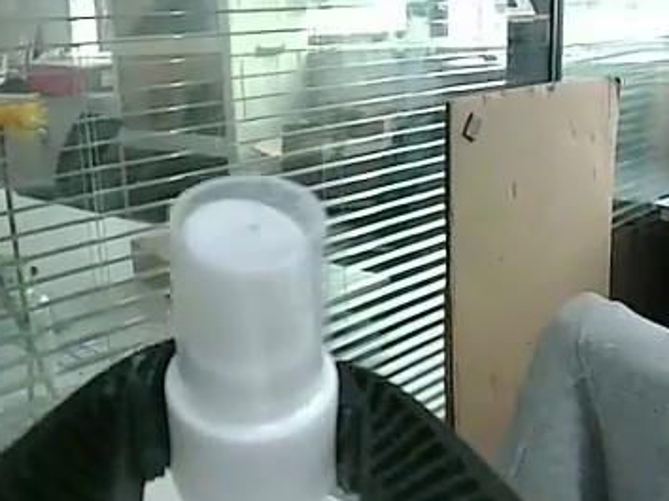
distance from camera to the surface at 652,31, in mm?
1509 mm, roughly.

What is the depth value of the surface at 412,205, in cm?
I'd estimate 112 cm.

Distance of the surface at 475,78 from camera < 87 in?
Yes

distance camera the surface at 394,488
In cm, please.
It's 10 cm away.

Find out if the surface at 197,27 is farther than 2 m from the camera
No

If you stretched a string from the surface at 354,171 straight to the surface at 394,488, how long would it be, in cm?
Estimated: 93 cm.

